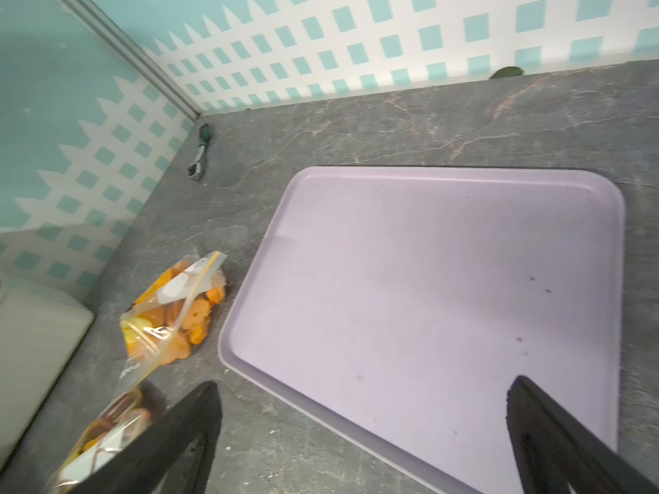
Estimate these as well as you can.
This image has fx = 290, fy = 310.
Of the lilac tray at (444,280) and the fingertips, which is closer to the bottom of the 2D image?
the fingertips
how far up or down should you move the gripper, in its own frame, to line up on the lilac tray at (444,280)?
7.2 centimetres down
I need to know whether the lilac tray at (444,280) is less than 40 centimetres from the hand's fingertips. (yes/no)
yes
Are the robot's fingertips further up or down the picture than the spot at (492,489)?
up
